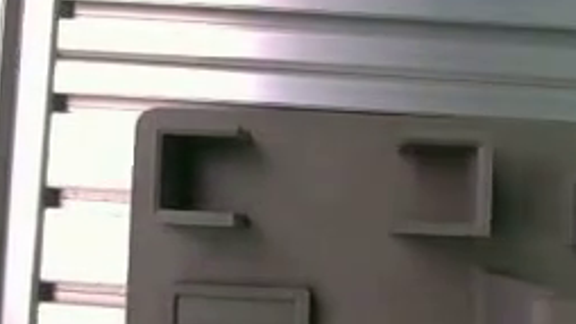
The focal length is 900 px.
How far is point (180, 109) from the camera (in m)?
0.371
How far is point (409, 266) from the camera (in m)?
0.364
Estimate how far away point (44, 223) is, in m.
0.376
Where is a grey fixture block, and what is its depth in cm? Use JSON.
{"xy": [236, 309], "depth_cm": 35.5}
